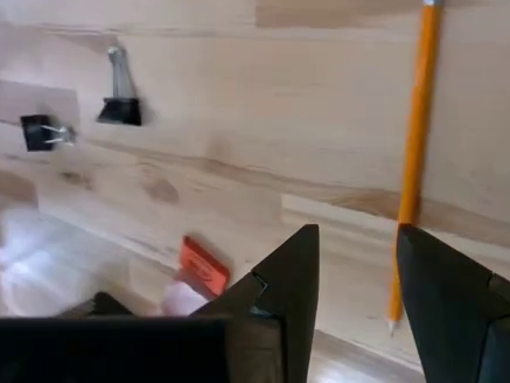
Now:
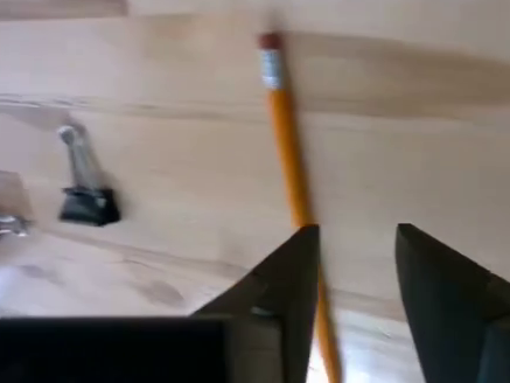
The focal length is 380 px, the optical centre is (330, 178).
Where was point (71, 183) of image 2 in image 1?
[111, 95]
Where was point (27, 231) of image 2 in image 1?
[74, 141]
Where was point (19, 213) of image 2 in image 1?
[70, 124]
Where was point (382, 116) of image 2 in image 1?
[324, 29]
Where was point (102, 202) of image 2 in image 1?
[130, 108]
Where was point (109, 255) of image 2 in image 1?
[129, 158]
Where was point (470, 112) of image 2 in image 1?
[380, 23]
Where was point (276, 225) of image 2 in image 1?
[249, 123]
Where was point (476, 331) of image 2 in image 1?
on the gripper
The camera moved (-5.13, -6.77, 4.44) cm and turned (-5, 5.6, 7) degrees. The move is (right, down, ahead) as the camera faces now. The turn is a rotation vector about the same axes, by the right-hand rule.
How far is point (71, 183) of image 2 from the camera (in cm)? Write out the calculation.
Match in image 1: (111, 95)
Lens distortion: small
Without the rotation = (111, 95) rotated by (5, -5.6, -7) degrees = (41, 85)
Disparity in y = 85 - 183 = -98 px
Pixels from centre = 85 - 178 = -93 px
Depth = (focal length * move down - pixels from centre * move ahead) / disparity = (380 * (-6.77) - (-93) * 4.44) / (-98) = (-2572.6 - (-412.92)) / (-98) = -2159.68 / (-98) = 22.0 cm
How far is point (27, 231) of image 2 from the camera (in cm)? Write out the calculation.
Match in image 1: (74, 141)
Lens distortion: small
Without the rotation = (74, 141) rotated by (5, -5.6, -7) degrees = (8, 140)
Disparity in y = 140 - 231 = -91 px
Pixels from centre = 140 - 178 = -38 px
Depth = (focal length * move down - pixels from centre * move ahead) / disparity = (380 * (-6.77) - (-38) * 4.44) / (-91) = (-2572.6 - (-168.72)) / (-91) = -2403.88 / (-91) = 26.4 cm
